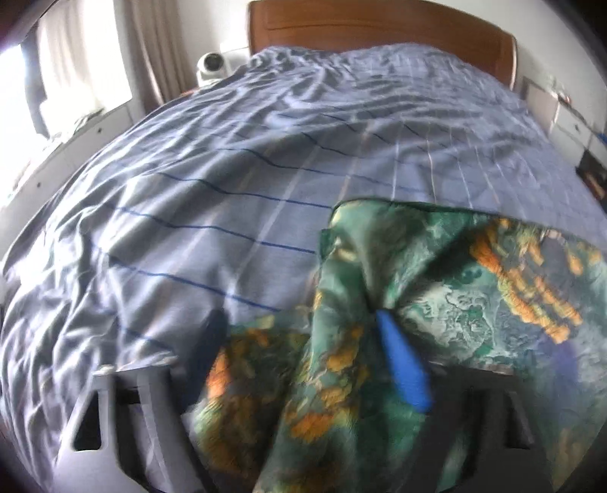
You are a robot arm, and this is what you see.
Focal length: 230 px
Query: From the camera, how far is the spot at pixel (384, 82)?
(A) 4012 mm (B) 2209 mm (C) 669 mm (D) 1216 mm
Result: C
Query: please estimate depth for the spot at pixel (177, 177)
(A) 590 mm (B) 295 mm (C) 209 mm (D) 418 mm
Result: C
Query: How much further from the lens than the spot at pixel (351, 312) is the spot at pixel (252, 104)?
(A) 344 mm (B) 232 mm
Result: A
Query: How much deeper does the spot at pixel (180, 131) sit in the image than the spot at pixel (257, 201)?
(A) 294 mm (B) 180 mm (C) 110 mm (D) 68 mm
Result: B
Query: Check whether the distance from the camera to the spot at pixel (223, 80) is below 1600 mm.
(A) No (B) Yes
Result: B
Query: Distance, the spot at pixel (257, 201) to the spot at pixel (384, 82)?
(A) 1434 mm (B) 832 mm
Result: B
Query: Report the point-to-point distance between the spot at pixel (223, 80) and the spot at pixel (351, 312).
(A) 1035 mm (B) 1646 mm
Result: A
